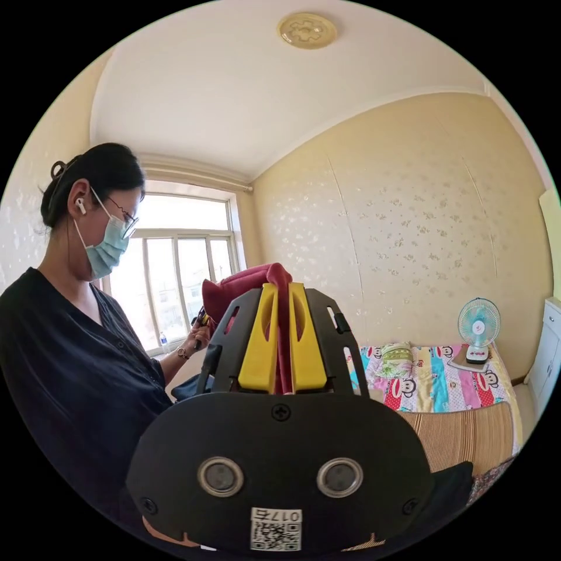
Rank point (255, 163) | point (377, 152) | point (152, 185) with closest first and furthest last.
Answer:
point (377, 152) → point (152, 185) → point (255, 163)

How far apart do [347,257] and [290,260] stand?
731 mm

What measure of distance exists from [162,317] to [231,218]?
1.710 metres

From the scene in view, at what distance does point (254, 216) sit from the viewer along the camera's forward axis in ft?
7.804

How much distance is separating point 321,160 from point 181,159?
183.0 cm

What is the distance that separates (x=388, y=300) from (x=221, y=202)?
2.661 m

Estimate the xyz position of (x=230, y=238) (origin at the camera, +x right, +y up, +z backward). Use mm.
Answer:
(-708, 683, -2331)

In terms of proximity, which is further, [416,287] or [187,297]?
[187,297]

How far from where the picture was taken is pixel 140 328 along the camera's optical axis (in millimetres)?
1425

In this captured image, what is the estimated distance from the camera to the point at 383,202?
3.886ft

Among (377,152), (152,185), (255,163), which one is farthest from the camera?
(255,163)

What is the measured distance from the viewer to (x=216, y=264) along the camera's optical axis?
2.201 m

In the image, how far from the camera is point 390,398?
714 mm

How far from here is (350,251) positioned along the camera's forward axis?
4.869 ft

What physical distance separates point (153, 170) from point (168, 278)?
145.4 cm

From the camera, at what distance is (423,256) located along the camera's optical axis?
1.024 metres

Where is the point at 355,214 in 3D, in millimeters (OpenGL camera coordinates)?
(747, 676, -1389)

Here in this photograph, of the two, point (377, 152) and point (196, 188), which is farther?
point (196, 188)

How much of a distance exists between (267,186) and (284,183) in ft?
1.065

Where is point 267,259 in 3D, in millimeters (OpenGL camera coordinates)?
(-138, 348, -2288)

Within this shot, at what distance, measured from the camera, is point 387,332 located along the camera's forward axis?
4.260ft

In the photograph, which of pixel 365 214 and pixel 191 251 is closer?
pixel 365 214

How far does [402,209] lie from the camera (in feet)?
3.529
